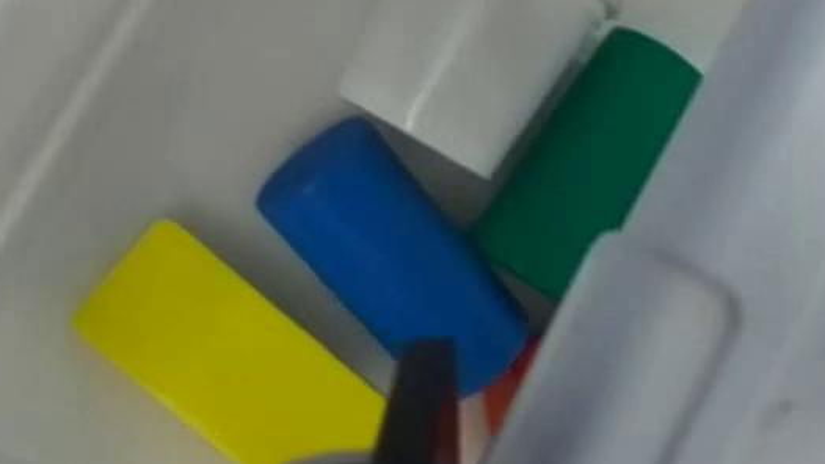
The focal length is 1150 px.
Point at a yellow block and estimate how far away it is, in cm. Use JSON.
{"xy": [174, 315], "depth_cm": 23.5}
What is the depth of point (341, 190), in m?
0.23
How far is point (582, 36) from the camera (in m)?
0.24
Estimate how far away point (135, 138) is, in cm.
24.1
